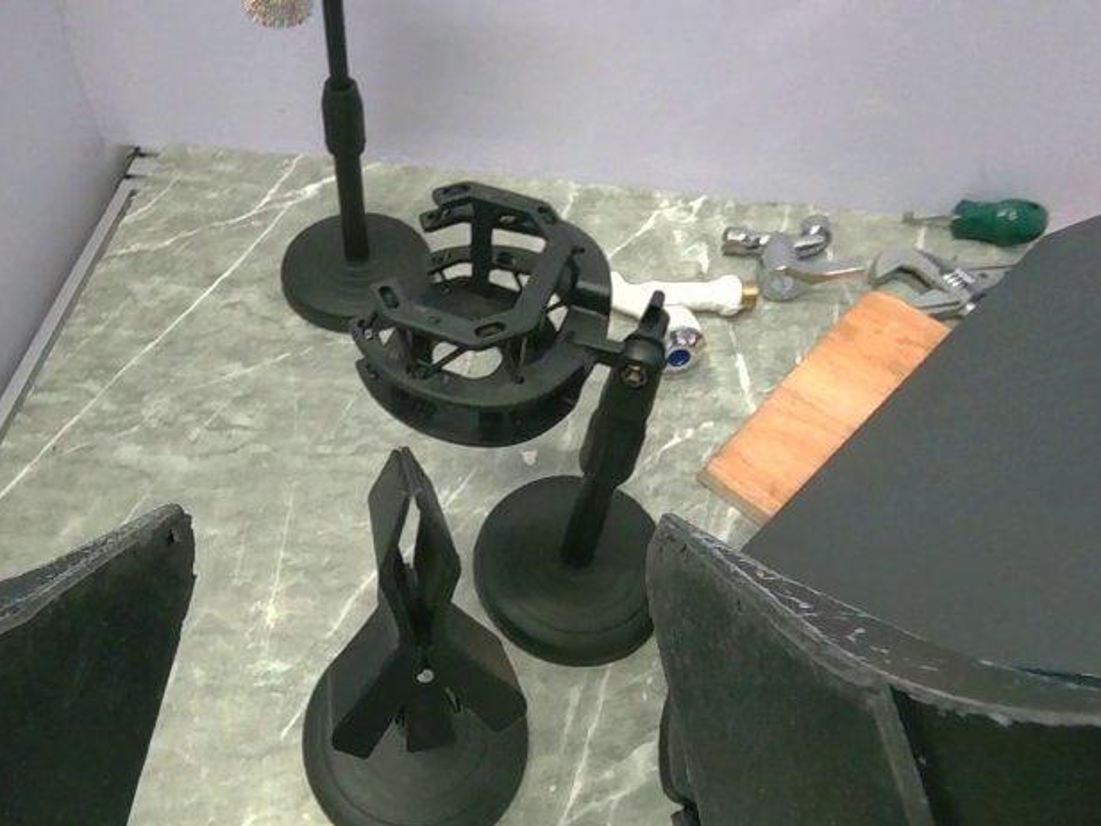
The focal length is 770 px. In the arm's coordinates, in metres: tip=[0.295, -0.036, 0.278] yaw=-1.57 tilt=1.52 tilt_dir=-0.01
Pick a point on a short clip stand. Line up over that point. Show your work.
Short clip stand: pixel (413, 723)
Spot straight below the gripper: (417, 621)
Gap right in the image ≈ -0.001 m
Gap up in the image ≈ -0.014 m
Image right, in the arm's axes = (cos(yaw), sin(yaw)) = (cos(-1.57), sin(-1.57)) = (0.001, -1.000)
Image up, in the arm's axes = (-sin(yaw), cos(yaw)) = (1.000, 0.001)
Move = gap right · image right + gap up · image up = -0.001 · (0.001, -1.000) + (-0.014) · (1.000, 0.001) = (-0.014, 0.001) m
Target = tip + move = (0.295, -0.036) + (-0.014, 0.001) = (0.281, -0.035) m
Length of the move = √((-0.014)² + 0.001²) = 0.014 m
Already lined up (within 0.02 m)? 0.014 < 0.02, so yes
